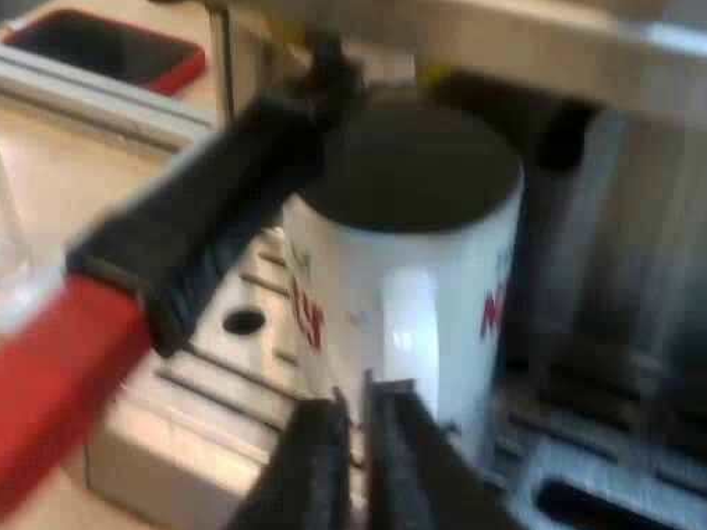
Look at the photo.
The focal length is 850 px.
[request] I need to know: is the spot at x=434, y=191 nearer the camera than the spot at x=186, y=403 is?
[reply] Yes
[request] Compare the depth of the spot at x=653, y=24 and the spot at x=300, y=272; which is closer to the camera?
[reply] The spot at x=653, y=24, by the look of it.
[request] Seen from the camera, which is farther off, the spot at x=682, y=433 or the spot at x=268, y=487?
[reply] The spot at x=682, y=433 is farther.
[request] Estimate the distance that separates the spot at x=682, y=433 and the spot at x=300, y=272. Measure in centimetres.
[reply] Looks like 15.7 centimeters.
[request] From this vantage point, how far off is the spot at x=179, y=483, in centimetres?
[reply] I'd estimate 31.7 centimeters.
